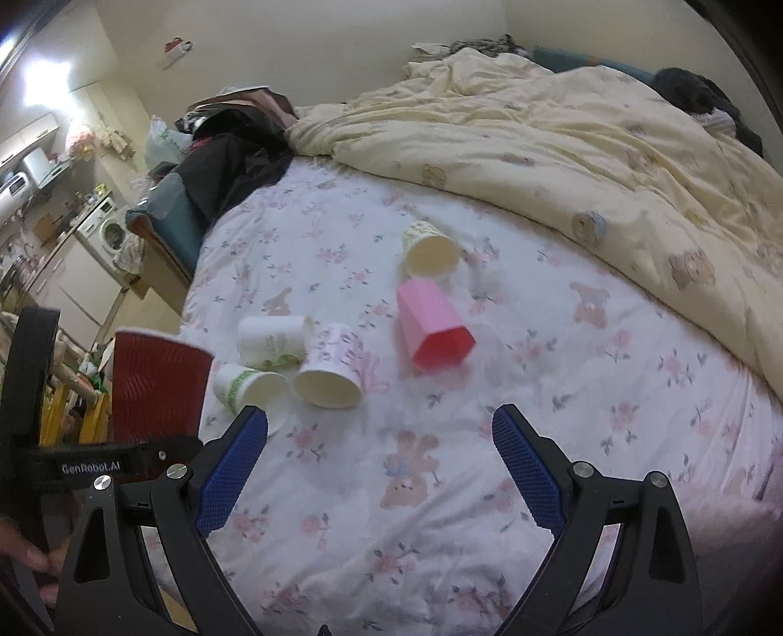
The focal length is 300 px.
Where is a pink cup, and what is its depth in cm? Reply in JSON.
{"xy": [439, 341], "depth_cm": 27.7}
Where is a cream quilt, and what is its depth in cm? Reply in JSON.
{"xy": [586, 153], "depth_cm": 37.9}
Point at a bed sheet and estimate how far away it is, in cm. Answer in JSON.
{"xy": [381, 515], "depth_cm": 22.7}
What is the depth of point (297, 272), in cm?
47.7
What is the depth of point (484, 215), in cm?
41.9
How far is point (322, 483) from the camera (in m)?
0.264
